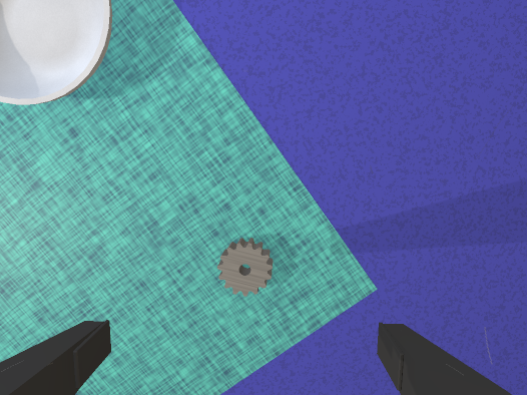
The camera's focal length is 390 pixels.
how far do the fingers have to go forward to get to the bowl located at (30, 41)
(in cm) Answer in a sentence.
Along the gripper's pointing direction, the bowl located at (30, 41) lies ahead of the fingertips by 10.2 centimetres.
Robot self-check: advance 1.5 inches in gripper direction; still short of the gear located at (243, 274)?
Yes.
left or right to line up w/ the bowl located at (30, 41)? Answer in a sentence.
To center on the bowl located at (30, 41), the arm must translate left.
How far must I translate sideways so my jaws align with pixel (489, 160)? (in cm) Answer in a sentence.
Lining my fingers up with pixel (489, 160) takes a sideways move of 14.7 centimetres to the right.
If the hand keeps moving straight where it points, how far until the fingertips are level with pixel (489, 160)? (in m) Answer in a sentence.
Depth-wise, along the approach, pixel (489, 160) lies in front of the fingers by 0.102 metres.
